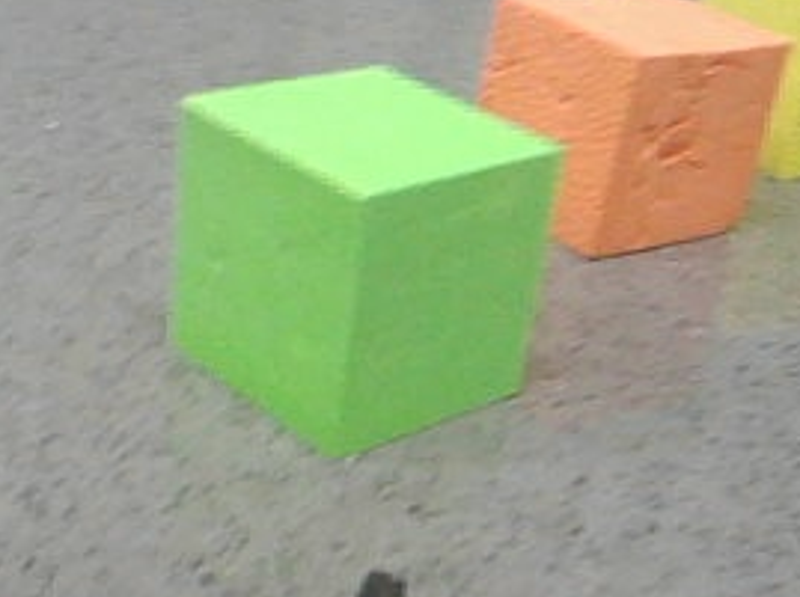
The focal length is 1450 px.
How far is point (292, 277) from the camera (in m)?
0.304
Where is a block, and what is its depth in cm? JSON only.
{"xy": [361, 209], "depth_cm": 28.2}
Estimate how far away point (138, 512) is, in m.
0.289
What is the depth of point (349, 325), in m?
0.296
